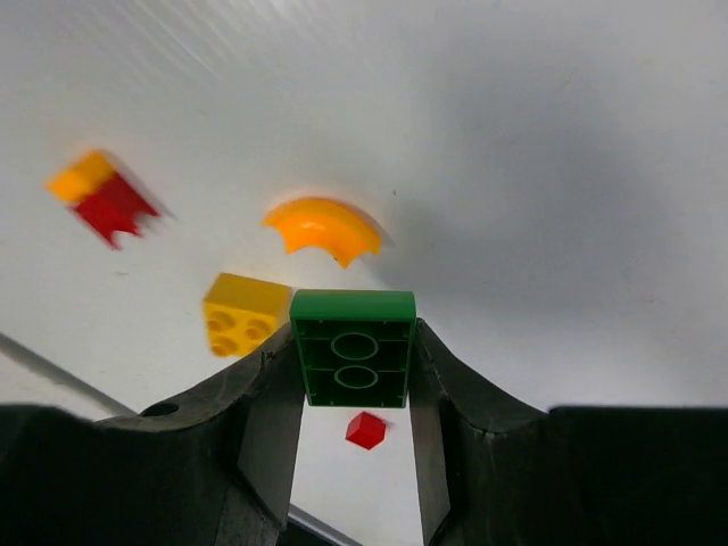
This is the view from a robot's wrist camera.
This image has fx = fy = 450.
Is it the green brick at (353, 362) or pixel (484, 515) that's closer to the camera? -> pixel (484, 515)
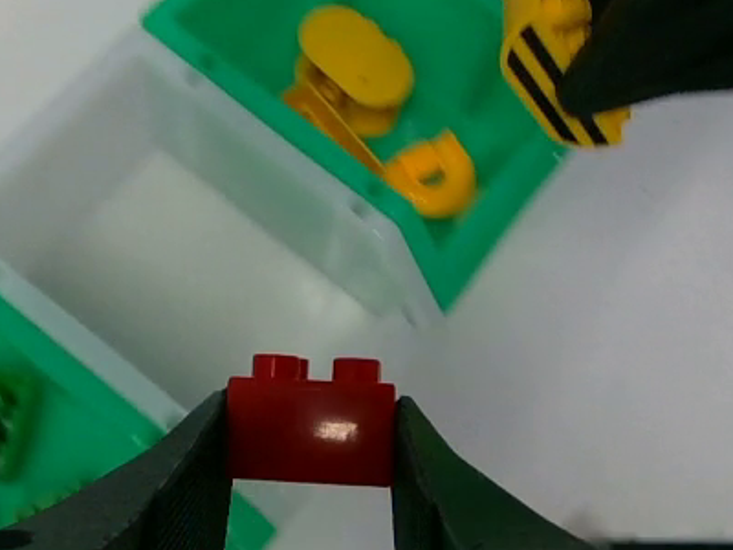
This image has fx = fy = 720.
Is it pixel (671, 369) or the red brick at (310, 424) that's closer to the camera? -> red brick at (310, 424)
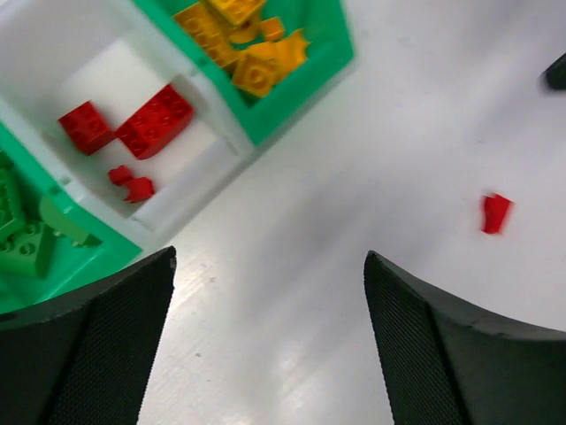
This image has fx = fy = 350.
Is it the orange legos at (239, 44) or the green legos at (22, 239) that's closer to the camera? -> green legos
